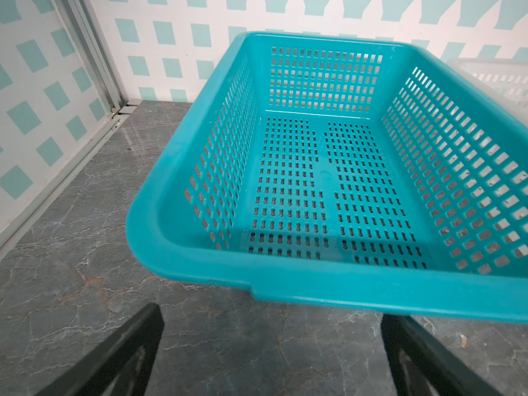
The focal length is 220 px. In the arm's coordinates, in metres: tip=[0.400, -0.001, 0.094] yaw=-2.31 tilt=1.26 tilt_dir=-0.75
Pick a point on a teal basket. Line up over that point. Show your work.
Teal basket: at (345, 182)
Going straight down, the gripper lands at: (269, 318)
Offset right in the image ≈ 0.097 m
Offset up in the image ≈ 0.170 m
Image right, in the arm's axes = (cos(yaw), sin(yaw)) = (cos(-2.31), sin(-2.31)) = (-0.674, -0.739)
Image up, in the arm's axes = (-sin(yaw), cos(yaw)) = (0.739, -0.674)
Move = offset right × image right + offset up × image up = 0.097 × (-0.674, -0.739) + 0.170 × (0.739, -0.674) = (0.060, -0.186) m
New position = tip + move = (0.400, -0.001) + (0.060, -0.186) = (0.460, -0.187) m
Length of the move = √(0.060² + (-0.186)²) = 0.195 m
Lined up before the move (within 0.02 m)? 0.195 ≥ 0.02, so no
